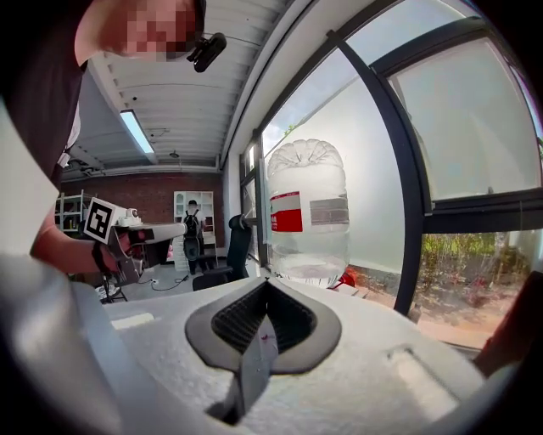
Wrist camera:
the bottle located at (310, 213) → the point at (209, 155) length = 3642 millimeters.
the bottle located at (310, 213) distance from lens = 296 millimeters.
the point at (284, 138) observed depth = 1319 millimeters.
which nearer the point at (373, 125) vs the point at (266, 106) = The point at (373, 125).
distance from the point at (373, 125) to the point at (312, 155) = 627 millimeters.
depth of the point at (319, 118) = 850 millimeters.
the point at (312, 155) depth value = 299 millimeters.
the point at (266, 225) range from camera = 1843 millimeters.
